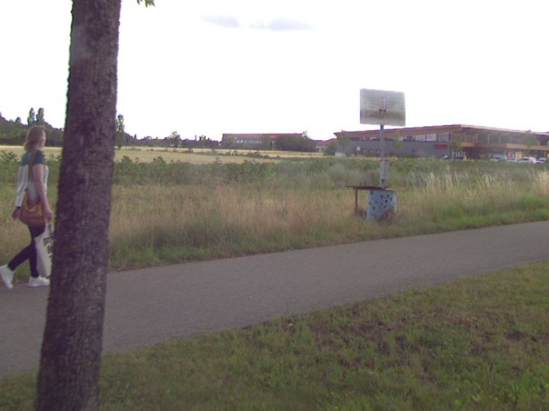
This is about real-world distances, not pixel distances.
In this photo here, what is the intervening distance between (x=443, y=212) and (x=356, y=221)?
2828 millimetres

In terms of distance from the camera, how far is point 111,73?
2.75 metres

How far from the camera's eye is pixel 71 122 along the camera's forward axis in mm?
2683

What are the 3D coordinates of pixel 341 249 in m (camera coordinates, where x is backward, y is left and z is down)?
(-9.91, -1.00, 0.64)

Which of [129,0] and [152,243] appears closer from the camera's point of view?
[129,0]

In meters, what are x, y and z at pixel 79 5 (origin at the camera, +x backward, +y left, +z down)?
(-2.67, 0.87, -0.86)

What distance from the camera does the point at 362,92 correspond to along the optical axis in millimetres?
12818

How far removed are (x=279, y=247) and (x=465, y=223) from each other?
539cm

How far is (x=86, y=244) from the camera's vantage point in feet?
27.1

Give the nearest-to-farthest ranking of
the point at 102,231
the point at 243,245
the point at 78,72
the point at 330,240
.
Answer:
1. the point at 78,72
2. the point at 102,231
3. the point at 243,245
4. the point at 330,240

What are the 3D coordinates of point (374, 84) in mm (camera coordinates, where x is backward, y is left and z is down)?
(-13064, -2001, -2390)

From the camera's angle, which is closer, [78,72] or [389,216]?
[78,72]

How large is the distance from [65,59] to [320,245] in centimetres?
805

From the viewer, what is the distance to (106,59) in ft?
8.91

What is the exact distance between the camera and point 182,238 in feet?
30.3

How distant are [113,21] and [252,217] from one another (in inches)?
318

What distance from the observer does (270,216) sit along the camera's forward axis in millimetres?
11023

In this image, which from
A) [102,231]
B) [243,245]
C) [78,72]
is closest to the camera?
[78,72]

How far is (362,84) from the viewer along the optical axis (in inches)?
504

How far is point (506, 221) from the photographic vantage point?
1481 cm

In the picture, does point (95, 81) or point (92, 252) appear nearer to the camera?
point (95, 81)

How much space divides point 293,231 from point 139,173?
18.9m

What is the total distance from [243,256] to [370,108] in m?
5.19
